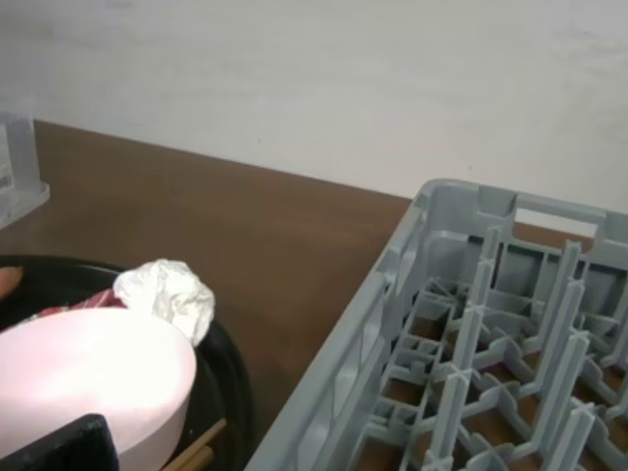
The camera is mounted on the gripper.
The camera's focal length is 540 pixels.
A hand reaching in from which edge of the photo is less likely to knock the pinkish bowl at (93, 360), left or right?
Right
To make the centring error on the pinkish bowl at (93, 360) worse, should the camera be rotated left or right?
Right
